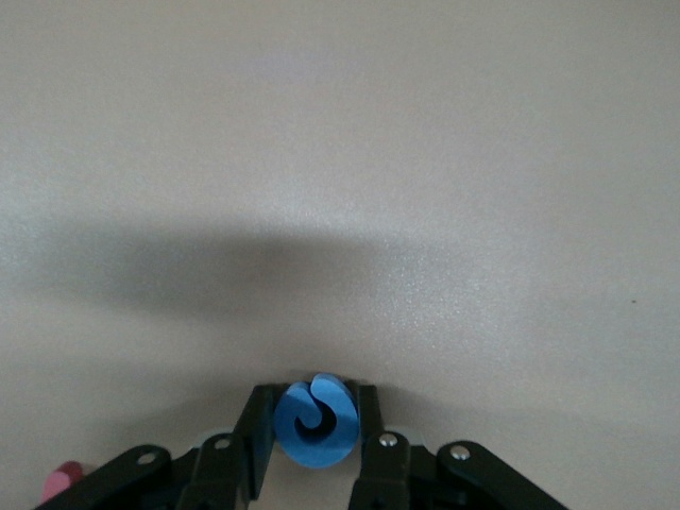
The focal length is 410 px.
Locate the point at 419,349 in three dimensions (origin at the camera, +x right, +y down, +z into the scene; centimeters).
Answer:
(3.0, 3.6, 16.0)

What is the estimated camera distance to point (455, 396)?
160mm

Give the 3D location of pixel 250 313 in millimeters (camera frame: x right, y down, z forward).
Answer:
(-35, 22, 157)

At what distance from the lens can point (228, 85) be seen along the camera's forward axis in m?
0.160

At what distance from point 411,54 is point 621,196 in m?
0.103

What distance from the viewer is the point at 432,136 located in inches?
6.42

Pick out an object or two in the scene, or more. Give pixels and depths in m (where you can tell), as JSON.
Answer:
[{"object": "blue letter", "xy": [316, 421], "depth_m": 0.149}, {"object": "small dark red letter", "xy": [63, 480]}]

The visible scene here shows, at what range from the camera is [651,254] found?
0.166m

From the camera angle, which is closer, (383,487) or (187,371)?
(383,487)

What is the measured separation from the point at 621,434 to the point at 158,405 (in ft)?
0.596

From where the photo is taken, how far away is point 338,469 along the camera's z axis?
0.513 ft

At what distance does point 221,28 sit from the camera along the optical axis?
0.161 m

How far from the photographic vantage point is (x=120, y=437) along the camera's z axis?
15.3cm

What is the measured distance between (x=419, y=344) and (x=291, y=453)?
0.203 ft

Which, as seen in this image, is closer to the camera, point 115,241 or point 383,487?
point 383,487

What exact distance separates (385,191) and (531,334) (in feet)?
0.266

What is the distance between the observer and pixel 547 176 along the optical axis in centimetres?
16.5
